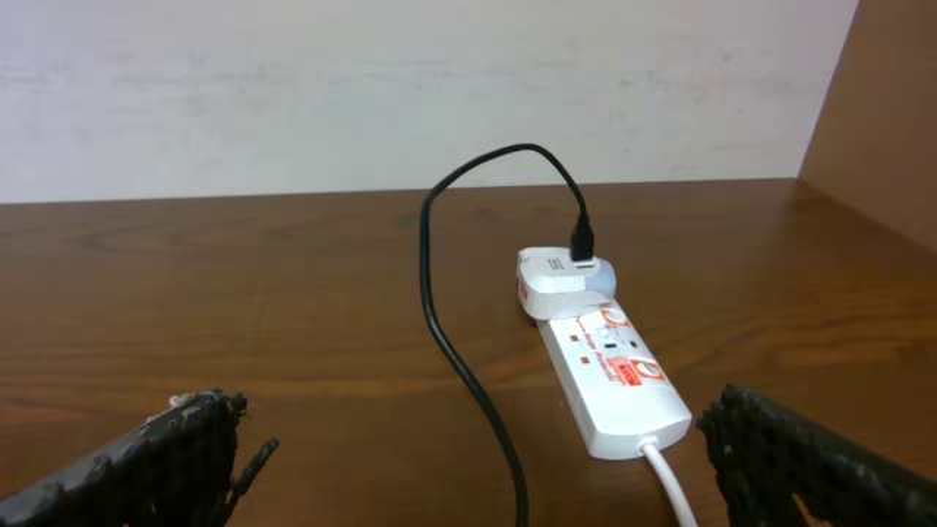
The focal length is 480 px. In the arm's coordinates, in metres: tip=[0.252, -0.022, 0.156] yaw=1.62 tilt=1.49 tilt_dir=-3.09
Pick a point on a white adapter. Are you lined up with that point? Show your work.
White adapter: at (633, 416)
Where the gripper would land if lowered straight down: below the picture
Offset right in the picture ≈ 0.097 m
Offset up in the picture ≈ 0.132 m
Picture right, in the arm's axes = (cos(yaw), sin(yaw)) = (cos(1.62), sin(1.62)) = (-0.049, 0.999)
Picture up, in the arm's axes = (-sin(yaw), cos(yaw)) = (-0.999, -0.049)
Move = offset right × picture right + offset up × picture up = 0.097 × (-0.049, 0.999) + 0.132 × (-0.999, -0.049) = (-0.137, 0.090) m
New position = tip + move = (0.252, -0.022) + (-0.137, 0.090) = (0.115, 0.068) m
Distance to move = √((-0.137)² + 0.090²) = 0.164 m
Lined up (within 0.02 m)? 0.164 ≥ 0.02, so no
